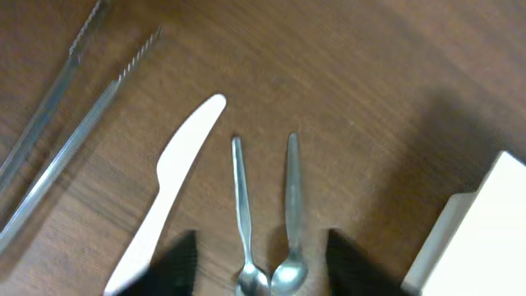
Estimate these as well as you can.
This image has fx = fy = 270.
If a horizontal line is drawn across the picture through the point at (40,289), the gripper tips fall above it.
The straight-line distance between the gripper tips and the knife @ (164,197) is 13 centimeters.
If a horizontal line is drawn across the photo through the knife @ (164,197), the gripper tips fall below it.
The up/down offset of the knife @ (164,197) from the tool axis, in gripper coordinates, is 5 centimeters down.
